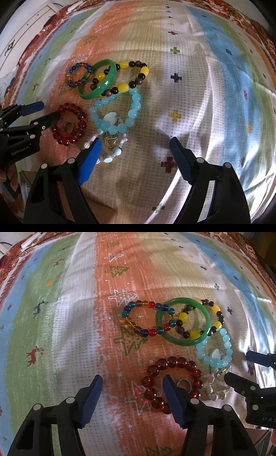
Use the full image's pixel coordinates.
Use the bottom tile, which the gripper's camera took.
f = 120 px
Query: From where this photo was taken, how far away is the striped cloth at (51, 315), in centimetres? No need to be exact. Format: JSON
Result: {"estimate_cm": 14}
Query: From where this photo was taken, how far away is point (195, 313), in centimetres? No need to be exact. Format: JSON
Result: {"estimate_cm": 16}
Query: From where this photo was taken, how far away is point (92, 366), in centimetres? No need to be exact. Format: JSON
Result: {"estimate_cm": 13}
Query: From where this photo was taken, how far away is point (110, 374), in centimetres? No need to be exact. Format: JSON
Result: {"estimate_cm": 13}
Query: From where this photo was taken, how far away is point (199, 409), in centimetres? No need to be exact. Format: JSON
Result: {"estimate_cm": 6}
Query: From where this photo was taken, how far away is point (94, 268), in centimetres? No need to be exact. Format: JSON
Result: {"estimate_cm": 19}
